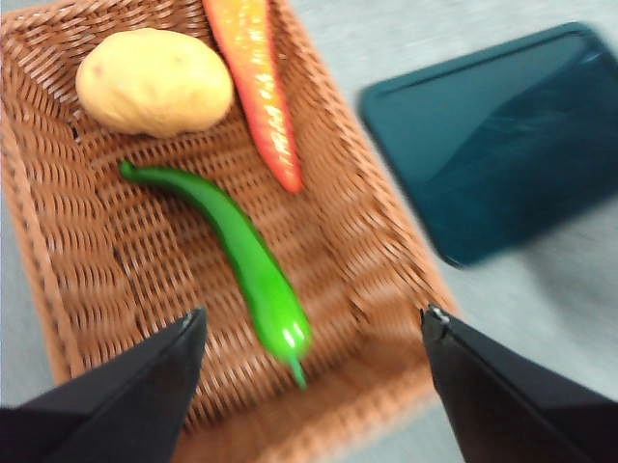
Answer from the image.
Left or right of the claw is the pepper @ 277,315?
left
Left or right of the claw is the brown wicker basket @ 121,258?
left
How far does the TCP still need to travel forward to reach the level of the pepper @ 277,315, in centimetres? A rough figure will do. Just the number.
10
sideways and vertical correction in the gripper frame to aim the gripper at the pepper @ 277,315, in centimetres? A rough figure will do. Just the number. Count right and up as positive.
[-2, -6]
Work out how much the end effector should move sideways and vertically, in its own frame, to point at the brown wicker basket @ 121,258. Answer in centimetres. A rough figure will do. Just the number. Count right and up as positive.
[-12, -4]
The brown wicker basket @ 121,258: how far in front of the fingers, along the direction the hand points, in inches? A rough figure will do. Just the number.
5
